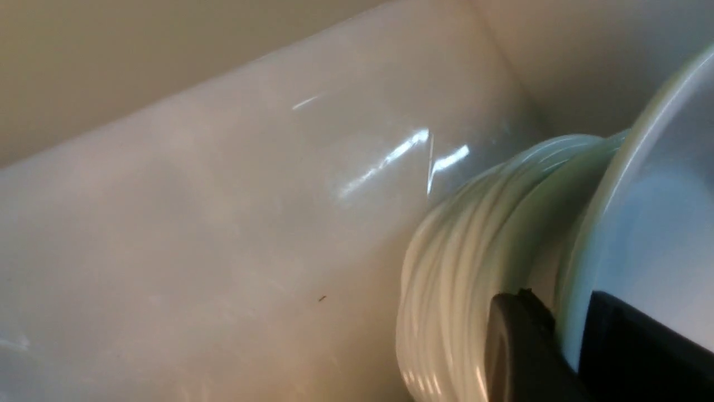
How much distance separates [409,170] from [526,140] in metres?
0.06

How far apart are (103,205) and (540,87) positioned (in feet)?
0.73

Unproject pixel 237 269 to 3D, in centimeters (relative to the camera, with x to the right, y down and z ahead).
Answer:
(-5.8, 3.0, 24.1)

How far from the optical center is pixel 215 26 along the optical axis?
218 mm

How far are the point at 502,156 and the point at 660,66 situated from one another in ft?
0.26

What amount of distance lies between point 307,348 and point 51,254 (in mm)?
125

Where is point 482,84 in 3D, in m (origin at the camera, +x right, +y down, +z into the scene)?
(0.066, -0.065, 0.269)

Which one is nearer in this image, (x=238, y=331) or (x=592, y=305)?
(x=592, y=305)

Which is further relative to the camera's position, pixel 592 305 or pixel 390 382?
pixel 390 382

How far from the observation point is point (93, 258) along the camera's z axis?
0.23 meters

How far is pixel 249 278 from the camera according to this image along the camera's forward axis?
0.24 metres

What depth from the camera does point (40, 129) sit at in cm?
21.7

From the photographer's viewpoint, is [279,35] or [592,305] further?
[279,35]

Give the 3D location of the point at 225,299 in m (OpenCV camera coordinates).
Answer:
(-0.063, 0.044, 0.238)

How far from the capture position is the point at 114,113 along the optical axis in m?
0.23

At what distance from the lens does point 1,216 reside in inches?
9.14

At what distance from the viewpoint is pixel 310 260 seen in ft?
0.81

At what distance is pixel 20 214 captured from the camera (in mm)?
234

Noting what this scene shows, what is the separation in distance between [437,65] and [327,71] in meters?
0.06

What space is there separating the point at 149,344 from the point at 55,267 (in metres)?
0.06

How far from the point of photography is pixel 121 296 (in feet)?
0.77
